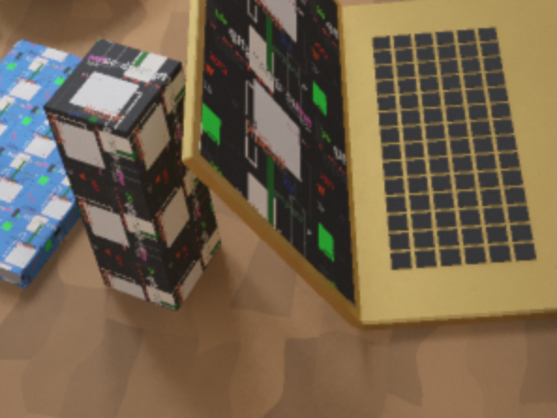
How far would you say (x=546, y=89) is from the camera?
108.9cm

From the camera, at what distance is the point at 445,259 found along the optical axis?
982 mm

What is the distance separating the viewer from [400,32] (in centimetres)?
115.3

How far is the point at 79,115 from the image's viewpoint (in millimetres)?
853

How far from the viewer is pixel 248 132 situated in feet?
2.950

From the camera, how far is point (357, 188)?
103.9 centimetres

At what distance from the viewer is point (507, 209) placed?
3.308ft

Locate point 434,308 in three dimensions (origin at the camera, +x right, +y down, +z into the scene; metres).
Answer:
(0.117, 0.074, 0.956)

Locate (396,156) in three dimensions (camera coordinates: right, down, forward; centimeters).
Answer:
(9.8, -4.3, 105.6)

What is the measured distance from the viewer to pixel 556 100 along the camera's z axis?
1.080m

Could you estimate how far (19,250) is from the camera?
1024 millimetres
